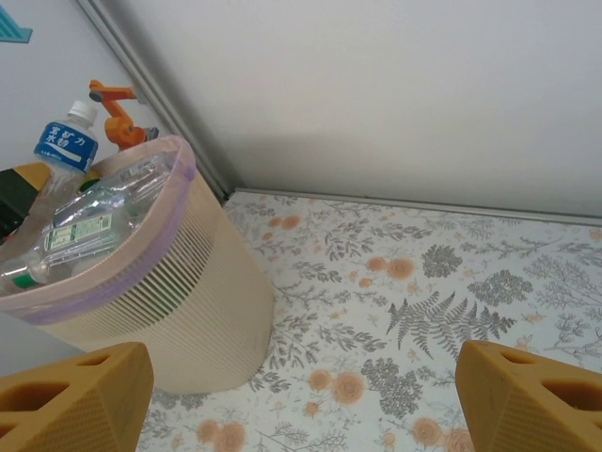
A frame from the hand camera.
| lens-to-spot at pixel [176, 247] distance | 39.4 cm. |
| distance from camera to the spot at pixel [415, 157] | 63.2 cm. |
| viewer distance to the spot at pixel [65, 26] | 66.2 cm. |
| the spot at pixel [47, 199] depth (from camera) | 49.9 cm. |
